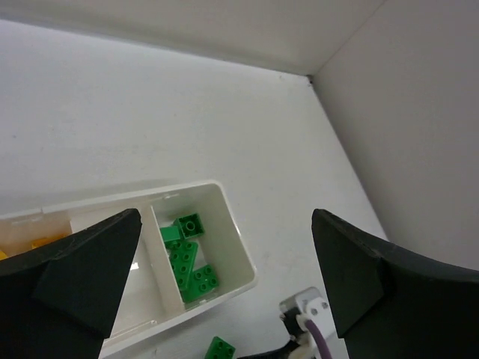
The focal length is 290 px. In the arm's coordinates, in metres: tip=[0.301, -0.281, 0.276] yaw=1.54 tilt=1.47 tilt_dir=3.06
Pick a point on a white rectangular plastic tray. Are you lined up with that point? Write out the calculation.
White rectangular plastic tray: at (152, 308)
Where the gripper would land if it went straight down: (128, 304)
Gap right in the picture ≈ 0.028 m
Gap up in the picture ≈ -0.002 m
Picture right, in the arm's axes = (cos(yaw), sin(yaw)) = (cos(1.54), sin(1.54)) = (0.031, 1.000)
Picture up, in the arm's axes = (-sin(yaw), cos(yaw)) = (-1.000, 0.031)
Move = gap right · picture right + gap up · picture up = 0.028 · (0.031, 1.000) + (-0.002) · (-1.000, 0.031) = (0.003, 0.028) m
Goal = tip + move = (0.301, -0.281) + (0.003, 0.028) = (0.304, -0.253) m
Length of the move = √(0.003² + 0.028²) = 0.028 m
Lined up (within 0.02 m)? 0.028 ≥ 0.02, so no
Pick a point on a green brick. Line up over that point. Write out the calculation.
Green brick: at (220, 345)
Where the gripper would land if it went straight down: (128, 304)
Gap right in the picture ≈ 0.120 m
Gap up in the picture ≈ -0.040 m
Picture right, in the arm's axes = (cos(yaw), sin(yaw)) = (cos(1.54), sin(1.54)) = (0.031, 1.000)
Picture up, in the arm's axes = (-sin(yaw), cos(yaw)) = (-1.000, 0.031)
Move = gap right · picture right + gap up · picture up = 0.120 · (0.031, 1.000) + (-0.040) · (-1.000, 0.031) = (0.044, 0.119) m
Goal = tip + move = (0.301, -0.281) + (0.044, 0.119) = (0.345, -0.162) m
Length of the move = √(0.044² + 0.119²) = 0.127 m
Lined up before moving (within 0.02 m)? 0.127 ≥ 0.02, so no
